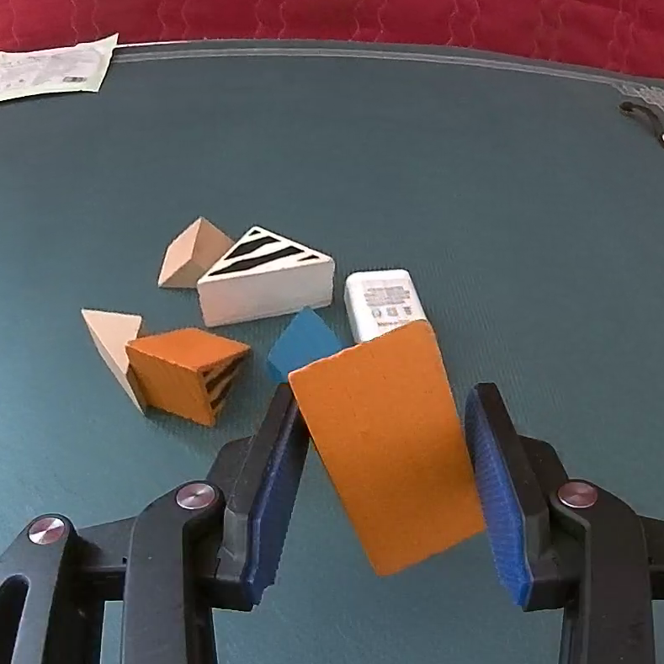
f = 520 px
Looking at the image, the orange block @ <377, 405> is positioned relative to the white charger @ <381, 299> in this vertical direction: down.
the depth move for the white charger @ <381, 299> to reach the orange block @ <377, 405>, relative to the camera, is closer
